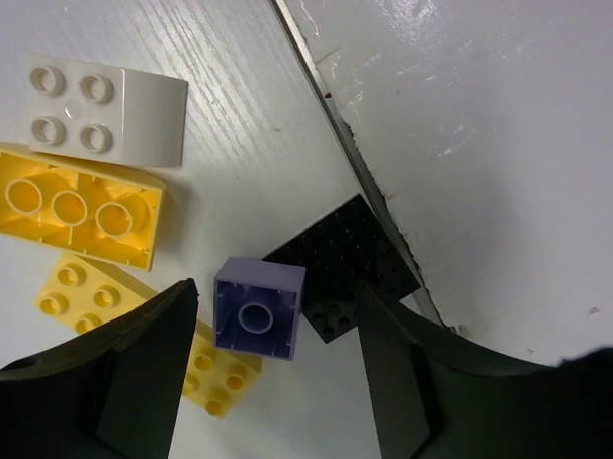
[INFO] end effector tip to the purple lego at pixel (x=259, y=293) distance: 0.6 centimetres
